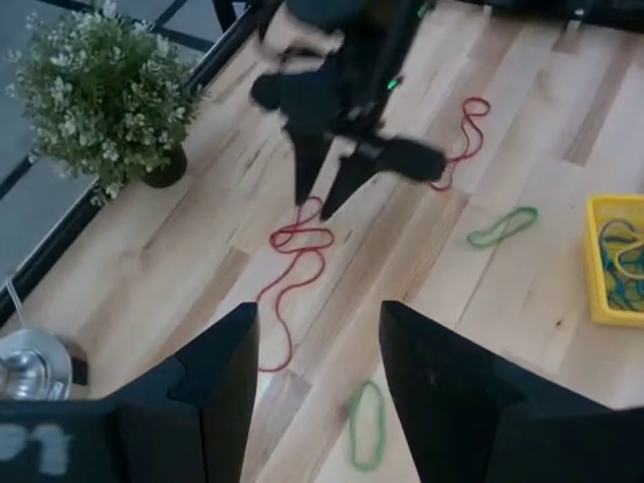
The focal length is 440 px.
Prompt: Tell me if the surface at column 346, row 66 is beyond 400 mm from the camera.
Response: No.

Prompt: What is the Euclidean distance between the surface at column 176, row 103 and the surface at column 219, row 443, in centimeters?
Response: 43.3

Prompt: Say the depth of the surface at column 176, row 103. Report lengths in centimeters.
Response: 43.8

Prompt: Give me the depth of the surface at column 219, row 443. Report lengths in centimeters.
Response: 6.4

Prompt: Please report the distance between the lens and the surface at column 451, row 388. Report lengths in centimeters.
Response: 7.3

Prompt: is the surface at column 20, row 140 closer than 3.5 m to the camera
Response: Yes.

